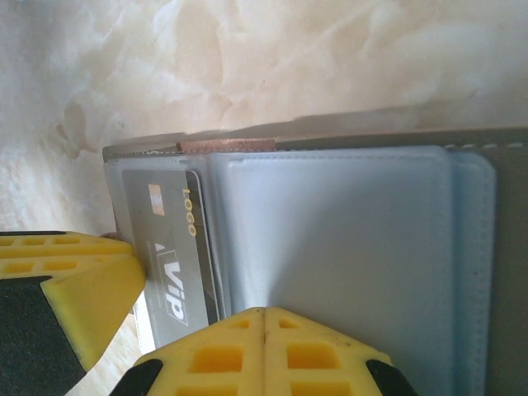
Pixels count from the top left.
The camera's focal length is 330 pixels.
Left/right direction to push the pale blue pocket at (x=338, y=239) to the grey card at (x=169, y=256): left.
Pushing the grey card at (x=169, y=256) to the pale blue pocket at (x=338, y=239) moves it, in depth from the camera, closer
